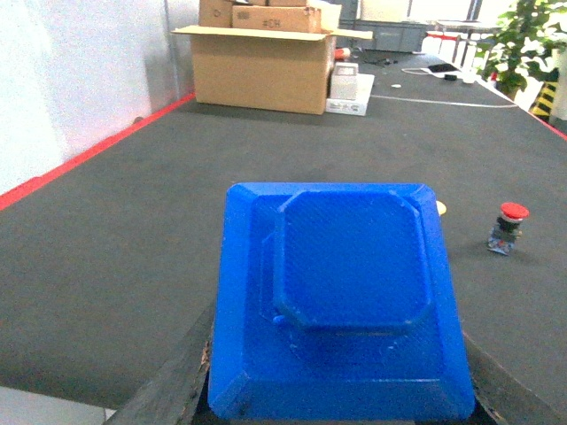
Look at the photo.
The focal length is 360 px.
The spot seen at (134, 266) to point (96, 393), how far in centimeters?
19.5

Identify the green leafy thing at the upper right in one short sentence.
It is a plant.

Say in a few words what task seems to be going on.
Handling a blue object

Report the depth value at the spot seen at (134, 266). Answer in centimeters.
52.4

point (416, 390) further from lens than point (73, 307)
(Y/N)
N.

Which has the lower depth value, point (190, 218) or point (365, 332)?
point (365, 332)

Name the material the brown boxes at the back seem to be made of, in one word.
Cardboard

